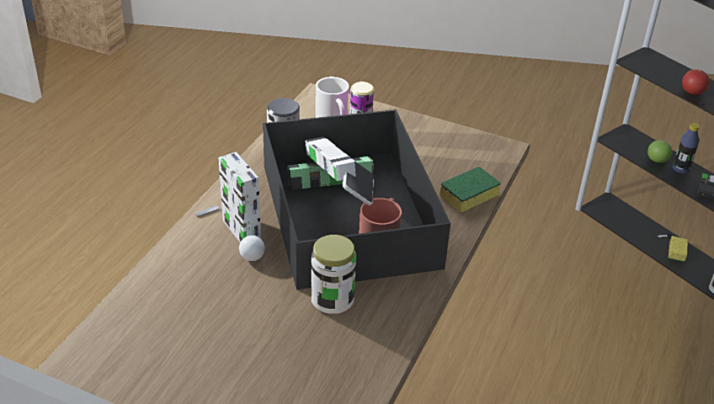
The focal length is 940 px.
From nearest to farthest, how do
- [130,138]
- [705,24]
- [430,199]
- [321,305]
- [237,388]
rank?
[237,388] → [321,305] → [430,199] → [130,138] → [705,24]

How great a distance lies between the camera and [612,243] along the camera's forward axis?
10.974ft

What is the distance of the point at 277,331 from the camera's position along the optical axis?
1717 millimetres

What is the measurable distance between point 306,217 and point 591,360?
52.77 inches

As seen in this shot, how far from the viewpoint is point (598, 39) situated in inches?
167.36

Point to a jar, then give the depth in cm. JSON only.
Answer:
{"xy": [333, 273], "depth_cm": 168.4}

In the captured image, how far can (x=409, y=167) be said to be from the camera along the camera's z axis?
2015 millimetres

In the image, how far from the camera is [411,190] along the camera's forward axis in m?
2.025

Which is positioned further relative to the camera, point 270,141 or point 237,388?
point 270,141

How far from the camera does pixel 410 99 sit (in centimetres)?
403.3

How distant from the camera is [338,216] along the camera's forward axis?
1.973 meters

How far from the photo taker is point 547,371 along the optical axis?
2868 mm

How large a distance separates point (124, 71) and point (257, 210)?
2487 millimetres

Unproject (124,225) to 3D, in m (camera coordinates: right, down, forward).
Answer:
(-0.827, 0.085, 3.322)

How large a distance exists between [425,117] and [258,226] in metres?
0.600

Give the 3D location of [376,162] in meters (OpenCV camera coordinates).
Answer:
(0.045, -0.091, 2.128)

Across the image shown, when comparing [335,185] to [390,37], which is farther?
[390,37]

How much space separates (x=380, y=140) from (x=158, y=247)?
565mm
